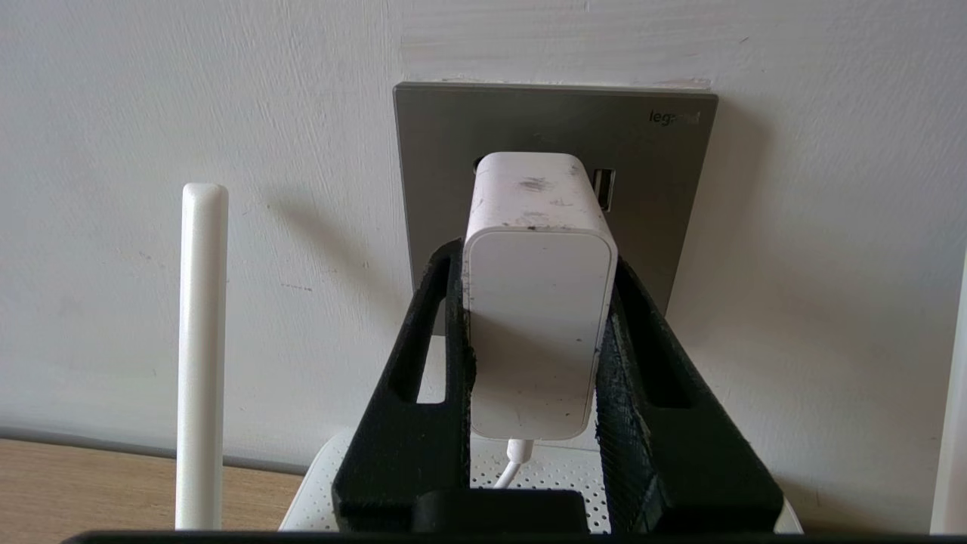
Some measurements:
From the camera, how far is the wall socket at (650, 188)?
That's 5.2 inches.

The adapter at (538, 302) less wide than 2.7 inches? Answer yes or no.
yes

Looking at this picture, how long is the adapter at (538, 302)?
Somewhere around 2.8 inches.

